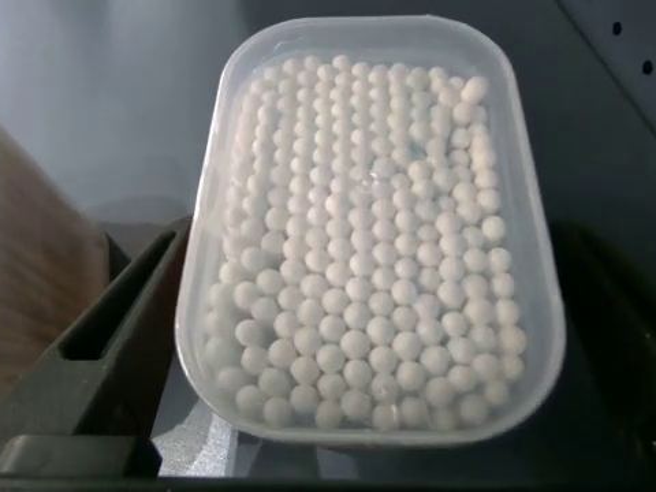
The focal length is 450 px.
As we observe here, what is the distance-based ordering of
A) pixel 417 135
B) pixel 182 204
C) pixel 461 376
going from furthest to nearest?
pixel 182 204
pixel 417 135
pixel 461 376

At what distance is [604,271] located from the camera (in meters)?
0.094

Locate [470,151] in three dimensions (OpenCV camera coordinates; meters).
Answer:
(0.031, -0.020, 0.097)

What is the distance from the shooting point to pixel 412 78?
0.104m

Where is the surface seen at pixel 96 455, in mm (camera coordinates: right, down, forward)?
(-34, 31, 66)

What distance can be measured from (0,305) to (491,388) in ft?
0.354

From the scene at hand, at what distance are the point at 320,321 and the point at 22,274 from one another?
3.29 inches

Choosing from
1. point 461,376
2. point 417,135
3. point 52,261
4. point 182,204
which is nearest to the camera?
point 461,376

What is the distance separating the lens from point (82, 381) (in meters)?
0.078

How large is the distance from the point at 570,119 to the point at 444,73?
0.120 metres

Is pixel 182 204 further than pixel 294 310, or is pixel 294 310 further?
pixel 182 204

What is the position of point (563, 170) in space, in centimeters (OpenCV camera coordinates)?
(9.8, -3.1, 18.5)

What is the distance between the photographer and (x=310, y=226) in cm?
9.1

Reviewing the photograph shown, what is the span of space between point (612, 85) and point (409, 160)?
0.158 metres

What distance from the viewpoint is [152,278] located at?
0.326 ft

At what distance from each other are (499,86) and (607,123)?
0.122 m

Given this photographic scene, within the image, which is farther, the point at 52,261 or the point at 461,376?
the point at 52,261

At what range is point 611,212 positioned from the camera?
6.85 inches

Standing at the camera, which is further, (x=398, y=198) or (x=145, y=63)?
(x=145, y=63)

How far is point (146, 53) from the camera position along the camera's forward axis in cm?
22.6

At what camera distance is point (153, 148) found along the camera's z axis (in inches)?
7.89

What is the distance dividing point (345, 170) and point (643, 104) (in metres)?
0.161

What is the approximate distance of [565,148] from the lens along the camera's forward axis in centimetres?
18.9
